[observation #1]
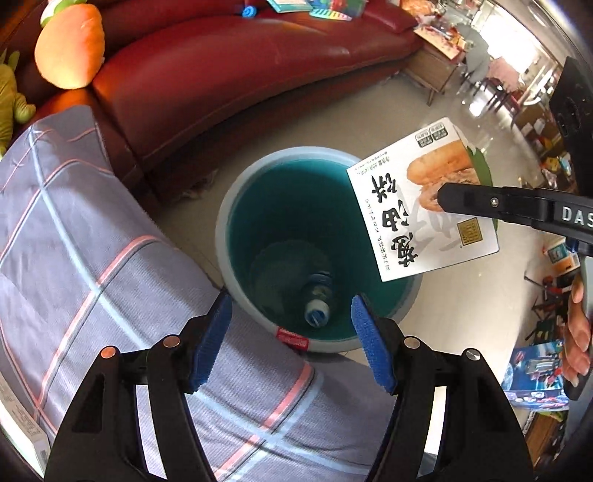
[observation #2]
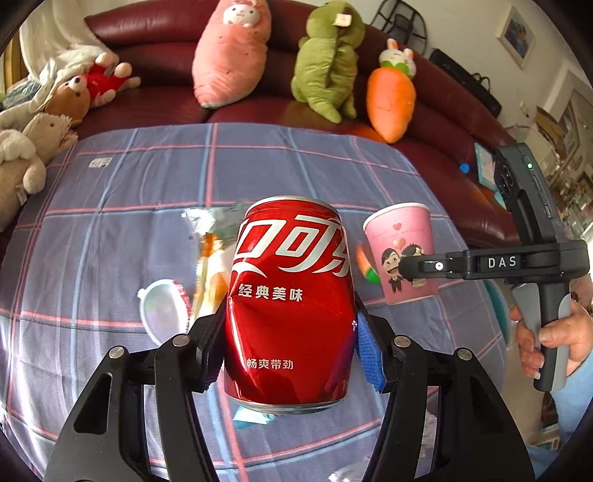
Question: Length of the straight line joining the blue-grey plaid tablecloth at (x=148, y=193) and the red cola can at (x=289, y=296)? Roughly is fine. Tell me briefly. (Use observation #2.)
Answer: Roughly 30 centimeters.

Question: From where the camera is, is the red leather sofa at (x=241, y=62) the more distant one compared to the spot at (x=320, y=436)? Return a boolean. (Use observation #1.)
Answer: true

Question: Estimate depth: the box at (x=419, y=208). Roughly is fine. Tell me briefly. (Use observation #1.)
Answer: It's 14 centimeters away.

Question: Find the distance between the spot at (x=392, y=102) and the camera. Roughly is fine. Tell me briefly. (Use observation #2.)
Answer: The spot at (x=392, y=102) sits about 73 centimeters away.

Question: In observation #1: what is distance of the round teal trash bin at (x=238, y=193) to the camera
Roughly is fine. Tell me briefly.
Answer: Its depth is about 23 centimeters.

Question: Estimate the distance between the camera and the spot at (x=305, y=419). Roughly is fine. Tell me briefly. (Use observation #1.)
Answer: I'd estimate 11 centimeters.

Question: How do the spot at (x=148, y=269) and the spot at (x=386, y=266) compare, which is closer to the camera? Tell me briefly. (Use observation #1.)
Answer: Going with the spot at (x=148, y=269).

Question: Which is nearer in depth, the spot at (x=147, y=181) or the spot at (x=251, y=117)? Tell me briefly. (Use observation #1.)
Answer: The spot at (x=147, y=181) is nearer.

